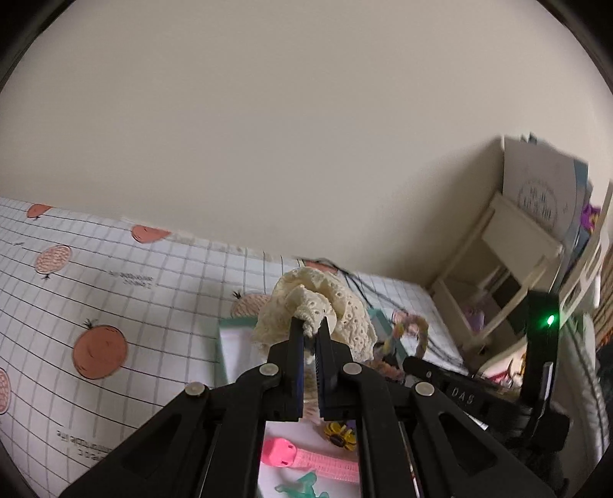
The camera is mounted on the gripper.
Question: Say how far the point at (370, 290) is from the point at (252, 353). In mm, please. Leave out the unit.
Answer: 247

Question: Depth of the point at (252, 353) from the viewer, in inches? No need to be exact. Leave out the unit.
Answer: 9

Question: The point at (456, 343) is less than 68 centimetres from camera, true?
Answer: Yes.

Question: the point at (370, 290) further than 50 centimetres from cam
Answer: No.

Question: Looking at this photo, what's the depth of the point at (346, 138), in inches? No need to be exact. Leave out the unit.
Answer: 13

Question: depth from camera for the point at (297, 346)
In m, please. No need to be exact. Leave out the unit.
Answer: 0.09

